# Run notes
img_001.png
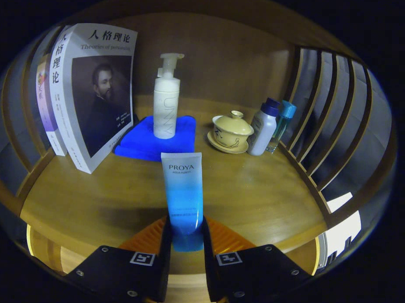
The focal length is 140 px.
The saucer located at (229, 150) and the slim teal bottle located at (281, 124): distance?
14.2cm

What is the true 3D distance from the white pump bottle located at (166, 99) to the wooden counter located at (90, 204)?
20.2cm

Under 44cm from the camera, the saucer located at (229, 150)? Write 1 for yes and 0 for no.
1

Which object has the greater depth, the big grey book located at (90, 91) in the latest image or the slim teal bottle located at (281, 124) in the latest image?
the slim teal bottle

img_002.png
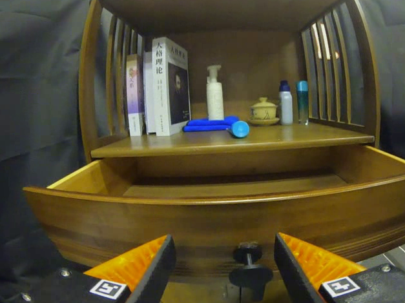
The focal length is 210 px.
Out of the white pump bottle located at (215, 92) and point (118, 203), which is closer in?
point (118, 203)

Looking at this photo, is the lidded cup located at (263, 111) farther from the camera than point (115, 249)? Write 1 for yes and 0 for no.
1

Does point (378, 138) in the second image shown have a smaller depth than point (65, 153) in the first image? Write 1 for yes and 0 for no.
0

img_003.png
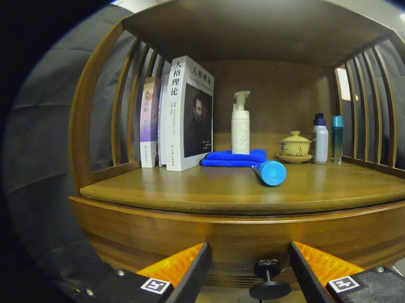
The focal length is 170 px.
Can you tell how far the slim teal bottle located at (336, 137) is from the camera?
32.3cm

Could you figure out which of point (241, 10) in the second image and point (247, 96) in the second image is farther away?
point (247, 96) in the second image

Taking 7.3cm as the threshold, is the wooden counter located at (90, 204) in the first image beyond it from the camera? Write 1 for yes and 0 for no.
1

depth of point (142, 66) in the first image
23.3cm

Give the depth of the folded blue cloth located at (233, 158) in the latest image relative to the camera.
33.9cm

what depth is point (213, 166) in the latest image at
34.4cm

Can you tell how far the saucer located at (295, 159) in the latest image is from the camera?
32.5cm

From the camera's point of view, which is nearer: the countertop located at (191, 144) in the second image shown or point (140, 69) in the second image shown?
the countertop located at (191, 144) in the second image shown

